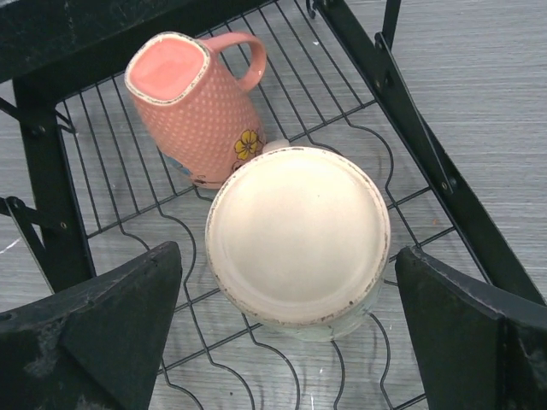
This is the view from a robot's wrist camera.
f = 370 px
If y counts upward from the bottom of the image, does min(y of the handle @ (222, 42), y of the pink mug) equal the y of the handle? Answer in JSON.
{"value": "no"}

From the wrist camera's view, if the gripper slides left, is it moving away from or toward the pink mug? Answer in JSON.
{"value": "toward"}

